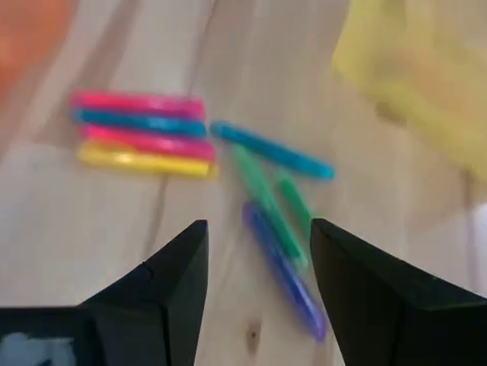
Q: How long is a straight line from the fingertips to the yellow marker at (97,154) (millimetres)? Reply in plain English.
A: The yellow marker at (97,154) is located 141 mm from the end effector's fingertips.
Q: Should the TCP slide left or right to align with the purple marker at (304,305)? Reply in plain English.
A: The purple marker at (304,305) lies to the gripper's right.
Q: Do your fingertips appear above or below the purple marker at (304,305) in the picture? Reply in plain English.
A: The fingertips appear above the purple marker at (304,305) in the picture.
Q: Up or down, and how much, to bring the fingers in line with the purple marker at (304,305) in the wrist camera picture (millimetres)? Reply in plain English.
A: In the wrist view, the vertical jog that puts the tool tip in line with the purple marker at (304,305) is 81 mm down.
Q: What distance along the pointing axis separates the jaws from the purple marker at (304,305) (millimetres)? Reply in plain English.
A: Only counting the approach direction, the purple marker at (304,305) is forward of the fingertip plane by 59 mm.
